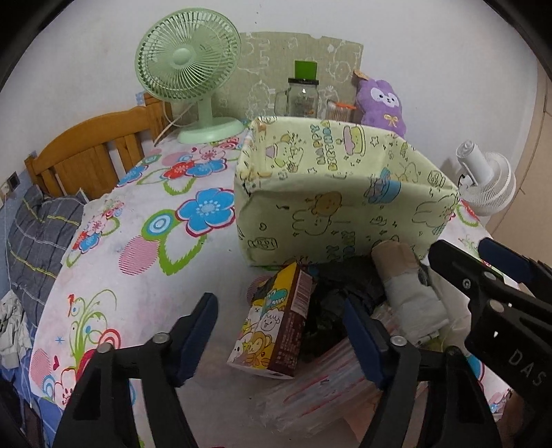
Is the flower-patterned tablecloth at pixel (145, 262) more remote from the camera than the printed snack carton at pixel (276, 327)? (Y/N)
Y.
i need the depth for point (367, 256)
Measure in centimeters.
18.6 centimeters.
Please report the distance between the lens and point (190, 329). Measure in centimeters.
8.1 centimeters.
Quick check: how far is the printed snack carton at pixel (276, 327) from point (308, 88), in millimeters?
475 millimeters.
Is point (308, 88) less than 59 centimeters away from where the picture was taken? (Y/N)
Y.
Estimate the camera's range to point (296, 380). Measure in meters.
0.109 meters.
